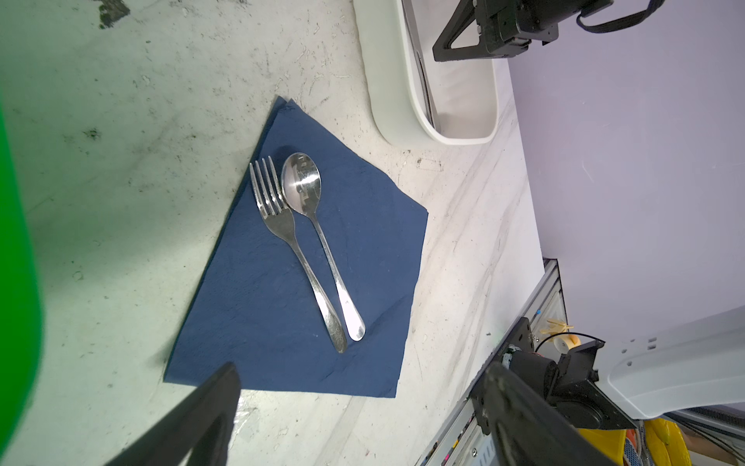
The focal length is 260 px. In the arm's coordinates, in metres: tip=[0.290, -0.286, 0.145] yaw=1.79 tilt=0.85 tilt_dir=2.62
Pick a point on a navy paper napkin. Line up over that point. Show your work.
Navy paper napkin: pixel (254, 322)
Going straight down, the gripper lands at: (258, 322)
Gap right in the image ≈ -0.003 m
Gap up in the image ≈ 0.001 m
Image right, in the arm's axes = (cos(yaw), sin(yaw)) = (cos(1.79), sin(1.79)) = (-0.217, 0.976)
Image up, in the arm's axes = (-sin(yaw), cos(yaw)) = (-0.976, -0.217)
Move = gap right × image right + gap up × image up = -0.003 × (-0.217, 0.976) + 0.001 × (-0.976, -0.217) = (0.000, -0.003) m
Goal = tip + move = (0.290, -0.286) + (0.000, -0.003) = (0.290, -0.289) m
Length of the move = √(0.000² + (-0.003)²) = 0.003 m
Lined up before the move (within 0.02 m)? 0.003 < 0.02, so yes
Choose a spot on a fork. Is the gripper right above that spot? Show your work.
Fork: pixel (275, 211)
Going straight down, the gripper lands at: (258, 322)
Gap right in the image ≈ 0.008 m
Gap up in the image ≈ 0.077 m
Image right, in the arm's axes = (cos(yaw), sin(yaw)) = (cos(1.79), sin(1.79)) = (-0.217, 0.976)
Image up, in the arm's axes = (-sin(yaw), cos(yaw)) = (-0.976, -0.217)
Move = gap right × image right + gap up × image up = 0.008 × (-0.217, 0.976) + 0.077 × (-0.976, -0.217) = (-0.077, -0.009) m
Goal = tip + move = (0.290, -0.286) + (-0.077, -0.009) = (0.213, -0.295) m
Length of the move = √((-0.077)² + (-0.009)²) = 0.078 m
Lined up (within 0.02 m)? 0.078 ≥ 0.02, so no
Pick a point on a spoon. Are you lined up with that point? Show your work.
Spoon: pixel (301, 177)
Going straight down, the gripper lands at: (258, 322)
Gap right in the image ≈ 0.022 m
Gap up in the image ≈ 0.102 m
Image right, in the arm's axes = (cos(yaw), sin(yaw)) = (cos(1.79), sin(1.79)) = (-0.217, 0.976)
Image up, in the arm's axes = (-sin(yaw), cos(yaw)) = (-0.976, -0.217)
Move = gap right × image right + gap up × image up = 0.022 × (-0.217, 0.976) + 0.102 × (-0.976, -0.217) = (-0.104, -0.001) m
Goal = tip + move = (0.290, -0.286) + (-0.104, -0.001) = (0.186, -0.287) m
Length of the move = √((-0.104)² + (-0.001)²) = 0.104 m
Lined up (within 0.02 m)? 0.104 ≥ 0.02, so no
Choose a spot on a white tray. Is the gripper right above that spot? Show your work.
White tray: pixel (461, 81)
Going straight down, the gripper lands at: (258, 322)
Gap right in the image ≈ 0.220 m
Gap up in the image ≈ 0.247 m
Image right, in the arm's axes = (cos(yaw), sin(yaw)) = (cos(1.79), sin(1.79)) = (-0.217, 0.976)
Image up, in the arm's axes = (-sin(yaw), cos(yaw)) = (-0.976, -0.217)
Move = gap right × image right + gap up × image up = 0.220 × (-0.217, 0.976) + 0.247 × (-0.976, -0.217) = (-0.289, 0.161) m
Goal = tip + move = (0.290, -0.286) + (-0.289, 0.161) = (0.001, -0.125) m
Length of the move = √((-0.289)² + 0.161²) = 0.331 m
Lined up (within 0.02 m)? 0.331 ≥ 0.02, so no
